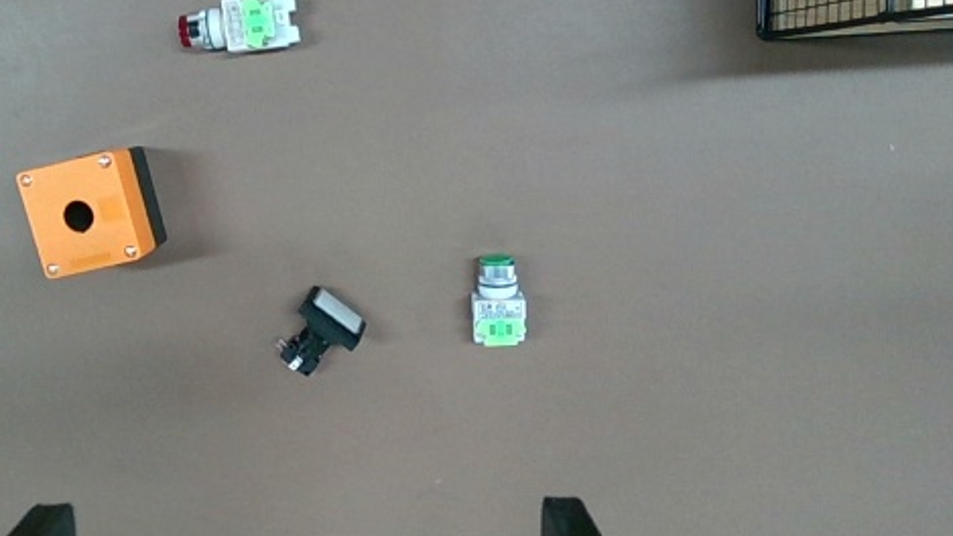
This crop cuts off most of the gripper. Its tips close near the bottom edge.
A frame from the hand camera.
To line the gripper up with the orange box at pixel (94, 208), it should move 7 inches to the left and 1 inch up.
The along-axis distance from the fingertips to the orange box works out to 15 inches.
